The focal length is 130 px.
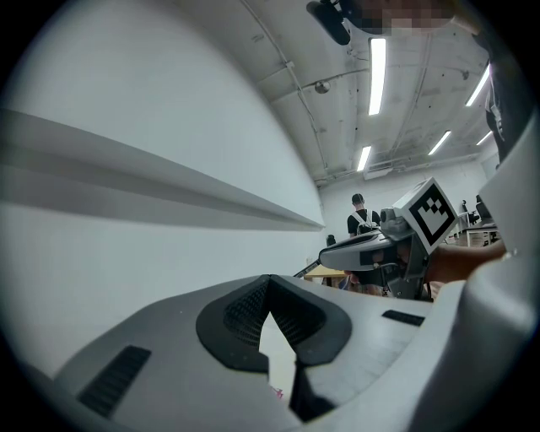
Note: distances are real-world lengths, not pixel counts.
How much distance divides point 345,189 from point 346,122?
2.52m

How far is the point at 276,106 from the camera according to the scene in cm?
158.3

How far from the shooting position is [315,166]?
3.26 meters

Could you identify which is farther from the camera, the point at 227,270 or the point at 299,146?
the point at 299,146

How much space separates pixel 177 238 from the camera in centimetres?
40.9

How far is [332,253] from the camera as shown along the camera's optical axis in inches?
6.51

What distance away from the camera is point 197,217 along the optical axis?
0.51 metres

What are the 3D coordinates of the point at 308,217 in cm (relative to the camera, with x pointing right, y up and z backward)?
(53.4, -4.0, -172.8)

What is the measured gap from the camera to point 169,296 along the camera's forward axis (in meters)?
0.32

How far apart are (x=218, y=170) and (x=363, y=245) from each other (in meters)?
0.47

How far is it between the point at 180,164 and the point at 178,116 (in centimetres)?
18.1

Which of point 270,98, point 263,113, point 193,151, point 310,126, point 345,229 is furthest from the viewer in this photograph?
point 345,229

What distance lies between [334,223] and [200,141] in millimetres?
4545

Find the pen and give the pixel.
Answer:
(306,268)

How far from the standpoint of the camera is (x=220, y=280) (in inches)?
20.75

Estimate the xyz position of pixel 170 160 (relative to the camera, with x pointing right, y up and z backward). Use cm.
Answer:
(-26.8, 14.6, -27.9)

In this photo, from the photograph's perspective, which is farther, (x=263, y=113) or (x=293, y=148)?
(x=293, y=148)

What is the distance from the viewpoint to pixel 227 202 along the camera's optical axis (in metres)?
0.68
